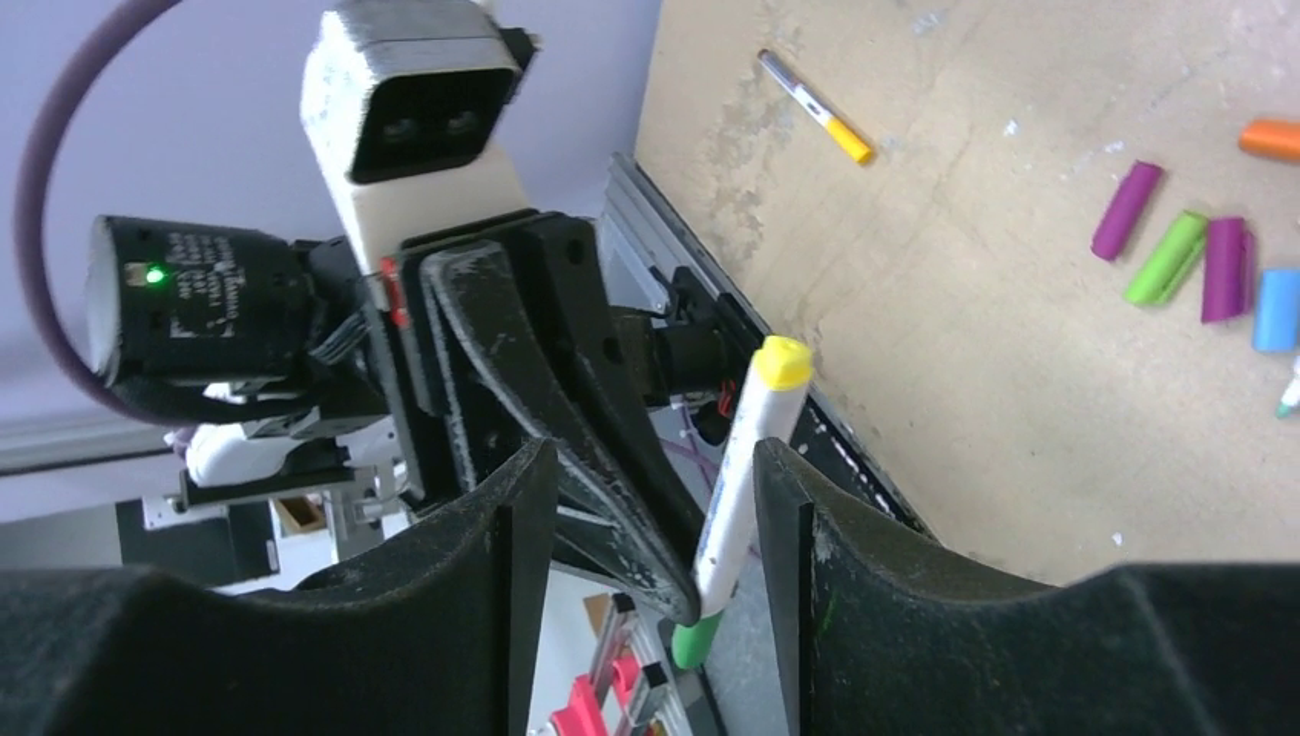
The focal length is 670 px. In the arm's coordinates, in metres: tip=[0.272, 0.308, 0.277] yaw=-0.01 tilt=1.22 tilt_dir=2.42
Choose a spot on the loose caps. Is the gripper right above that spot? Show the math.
Loose caps: at (1224, 269)
Going straight down, the gripper lands at: (1252, 350)
Offset right in the picture: about -0.009 m
Offset up in the picture: about 0.032 m
Picture right, in the arm's axes = (cos(yaw), sin(yaw)) = (cos(-0.01), sin(-0.01)) = (1.000, -0.010)
Picture up, in the arm's axes = (-sin(yaw), cos(yaw)) = (0.010, 1.000)
Move = offset right * picture right + offset up * picture up = -0.009 * (1.000, -0.010) + 0.032 * (0.010, 1.000) = (-0.009, 0.032) m
Target = tip + move = (0.272, 0.308) + (-0.009, 0.032) = (0.263, 0.340) m
Length of the move = sqrt((-0.009)^2 + 0.032^2) = 0.033 m
Lined up (within 0.02 m)? 0.033 >= 0.02, so no
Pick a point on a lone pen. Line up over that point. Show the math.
Lone pen: at (817, 105)
Going straight down, the gripper lands at: (1252, 350)
Offset right in the picture: about -0.257 m
Offset up in the picture: about 0.127 m
Picture right, in the arm's axes = (cos(yaw), sin(yaw)) = (cos(-0.01), sin(-0.01)) = (1.000, -0.010)
Picture up, in the arm's axes = (-sin(yaw), cos(yaw)) = (0.010, 1.000)
Move = offset right * picture right + offset up * picture up = -0.257 * (1.000, -0.010) + 0.127 * (0.010, 1.000) = (-0.256, 0.130) m
Target = tip + move = (0.272, 0.308) + (-0.256, 0.130) = (0.016, 0.438) m
Length of the move = sqrt((-0.256)^2 + 0.130^2) = 0.287 m
Lined up to begin with (within 0.02 m)? 0.287 >= 0.02, so no
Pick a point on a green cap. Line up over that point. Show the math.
Green cap: at (698, 637)
Going straight down, the gripper lands at: (1252, 350)
Offset right in the picture: about -0.019 m
Offset up in the picture: about -0.067 m
Picture right, in the arm's axes = (cos(yaw), sin(yaw)) = (cos(-0.01), sin(-0.01)) = (1.000, -0.010)
Picture up, in the arm's axes = (-sin(yaw), cos(yaw)) = (0.010, 1.000)
Move = offset right * picture right + offset up * picture up = -0.019 * (1.000, -0.010) + (-0.067) * (0.010, 1.000) = (-0.020, -0.067) m
Target = tip + move = (0.272, 0.308) + (-0.020, -0.067) = (0.252, 0.241) m
Length of the move = sqrt((-0.020)^2 + (-0.067)^2) = 0.070 m
Lined up to begin with (within 0.02 m)? 0.070 >= 0.02, so no
